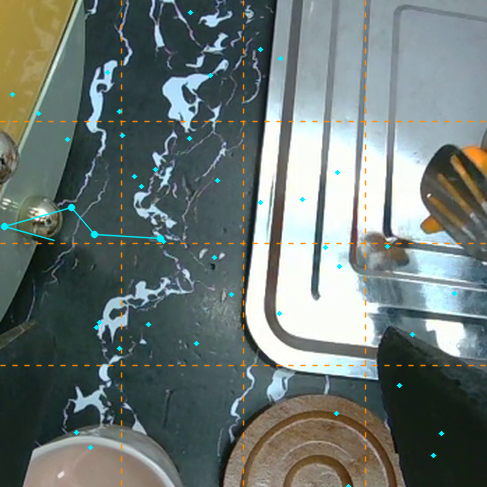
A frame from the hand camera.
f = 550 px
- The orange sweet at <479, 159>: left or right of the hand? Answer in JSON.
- {"result": "right"}
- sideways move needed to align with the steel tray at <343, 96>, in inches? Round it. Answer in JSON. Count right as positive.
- {"right_in": 3}
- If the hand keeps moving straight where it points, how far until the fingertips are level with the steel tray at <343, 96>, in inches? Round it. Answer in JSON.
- {"result_in": 10}
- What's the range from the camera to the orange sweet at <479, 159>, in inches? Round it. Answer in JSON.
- {"result_in": 10}
